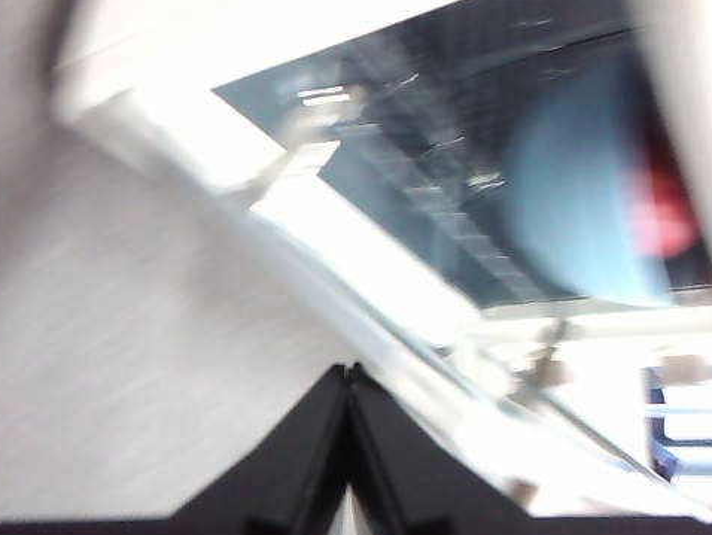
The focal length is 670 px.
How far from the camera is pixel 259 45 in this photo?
178mm

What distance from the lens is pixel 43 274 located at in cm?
22.6

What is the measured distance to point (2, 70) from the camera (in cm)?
21.9

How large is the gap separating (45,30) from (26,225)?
0.07 meters

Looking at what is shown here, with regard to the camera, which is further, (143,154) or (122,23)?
(143,154)

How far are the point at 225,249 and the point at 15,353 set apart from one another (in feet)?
0.34

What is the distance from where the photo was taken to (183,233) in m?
0.28

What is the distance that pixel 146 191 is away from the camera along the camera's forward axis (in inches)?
10.45

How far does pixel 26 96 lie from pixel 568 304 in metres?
0.27

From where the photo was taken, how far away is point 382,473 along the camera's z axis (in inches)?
3.53

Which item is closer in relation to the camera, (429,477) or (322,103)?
(429,477)

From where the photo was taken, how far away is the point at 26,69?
226mm

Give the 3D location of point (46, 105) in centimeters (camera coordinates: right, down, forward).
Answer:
(-10.7, -5.6, 23.2)

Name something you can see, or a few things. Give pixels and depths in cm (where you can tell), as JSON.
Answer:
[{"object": "red apple", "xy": [663, 209]}, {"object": "blue bowl", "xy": [581, 203], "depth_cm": 25.4}]

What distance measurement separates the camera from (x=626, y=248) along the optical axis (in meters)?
0.27

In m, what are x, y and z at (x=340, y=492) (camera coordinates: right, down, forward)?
(-0.003, 0.037, 0.112)

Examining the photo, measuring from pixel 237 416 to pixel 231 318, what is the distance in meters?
0.04

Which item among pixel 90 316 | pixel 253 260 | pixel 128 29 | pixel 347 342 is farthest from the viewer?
pixel 347 342
